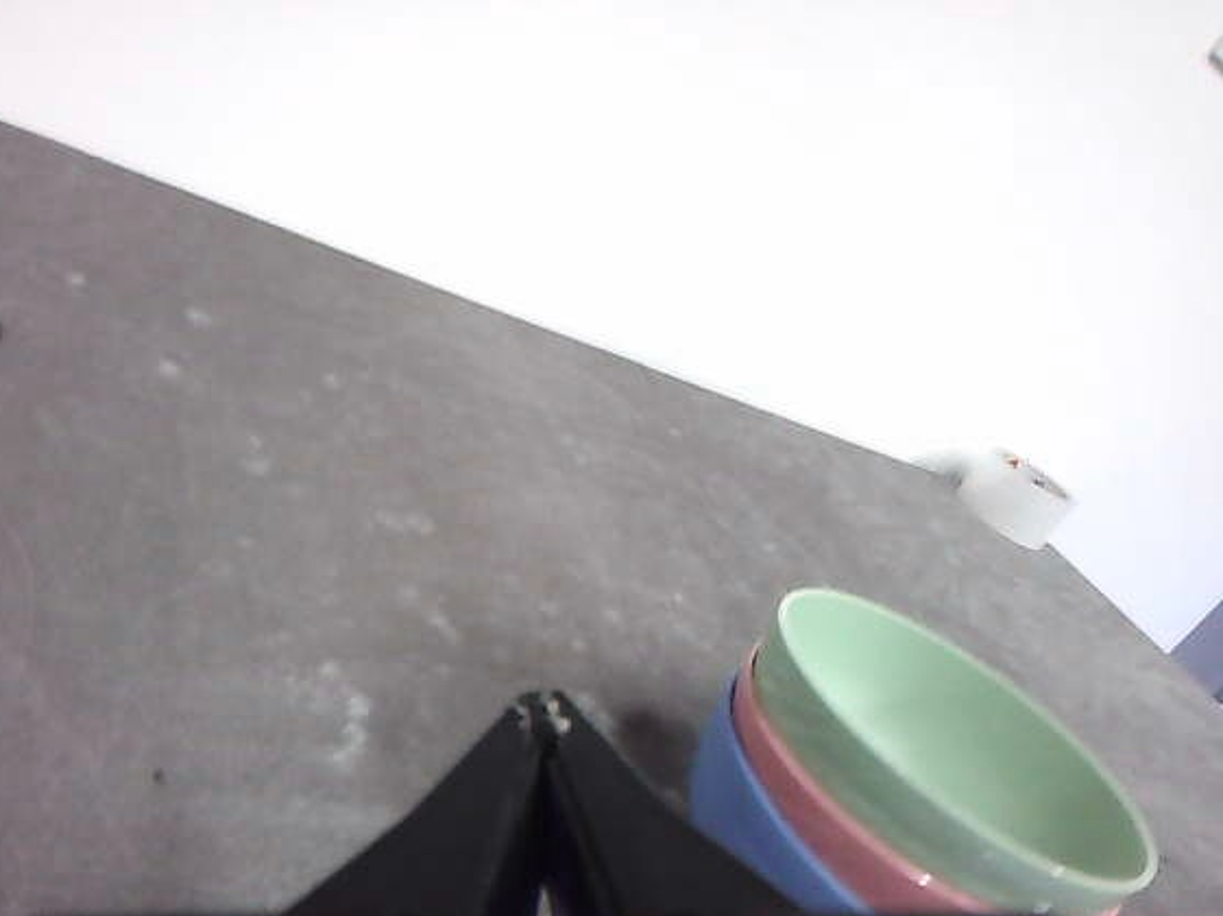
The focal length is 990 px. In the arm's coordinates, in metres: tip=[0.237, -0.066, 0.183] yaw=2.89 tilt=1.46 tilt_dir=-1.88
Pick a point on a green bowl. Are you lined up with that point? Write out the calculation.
Green bowl: pixel (951, 753)
Where the gripper would land if lowered straight down: below the image
Gap right in the image ≈ 0.245 m
Gap up in the image ≈ 0.227 m
Image right, in the arm's axes = (cos(yaw), sin(yaw)) = (cos(2.89), sin(2.89)) = (-0.969, 0.249)
Image up, in the arm's axes = (-sin(yaw), cos(yaw)) = (-0.249, -0.969)
Move = gap right × image right + gap up × image up = 0.245 × (-0.969, 0.249) + 0.227 × (-0.249, -0.969) = (-0.294, -0.159) m
Target = tip + move = (0.237, -0.066) + (-0.294, -0.159) = (-0.057, -0.225) m
Distance to move = √((-0.294)² + (-0.159)²) = 0.334 m
Lined up (within 0.02 m)? 0.334 ≥ 0.02, so no
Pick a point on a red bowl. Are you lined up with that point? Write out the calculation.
Red bowl: pixel (836, 829)
Where the gripper would land if lowered straight down: below the image
Gap right in the image ≈ 0.147 m
Gap up in the image ≈ 0.127 m
Image right, in the arm's axes = (cos(yaw), sin(yaw)) = (cos(2.89), sin(2.89)) = (-0.969, 0.249)
Image up, in the arm's axes = (-sin(yaw), cos(yaw)) = (-0.249, -0.969)
Move = gap right × image right + gap up × image up = 0.147 × (-0.969, 0.249) + 0.127 × (-0.249, -0.969) = (-0.174, -0.086) m
Target = tip + move = (0.237, -0.066) + (-0.174, -0.086) = (0.063, -0.152) m
Distance to move = √((-0.174)² + (-0.086)²) = 0.194 m
Lined up (within 0.02 m)? 0.194 ≥ 0.02, so no
